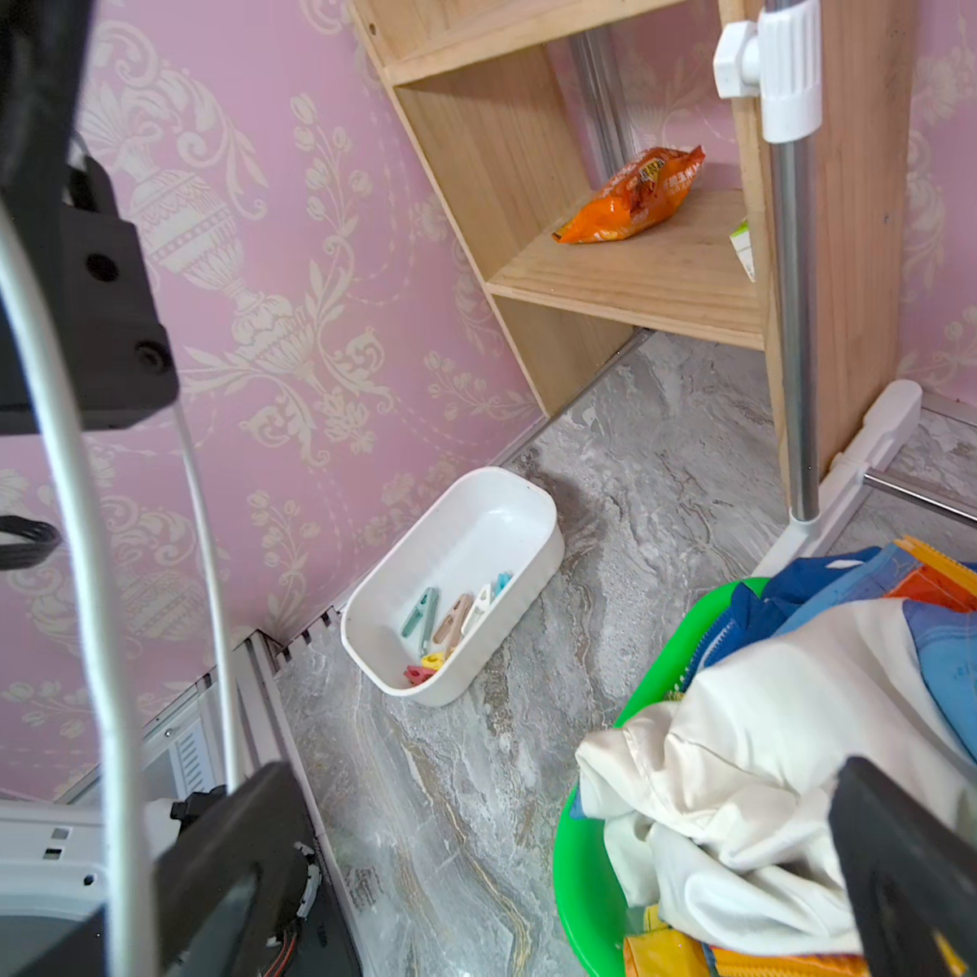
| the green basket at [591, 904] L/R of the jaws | right |
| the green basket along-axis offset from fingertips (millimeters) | 130 |
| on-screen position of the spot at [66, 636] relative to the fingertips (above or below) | above |
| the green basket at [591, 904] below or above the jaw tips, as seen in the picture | below |
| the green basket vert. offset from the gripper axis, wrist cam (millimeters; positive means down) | 280 |
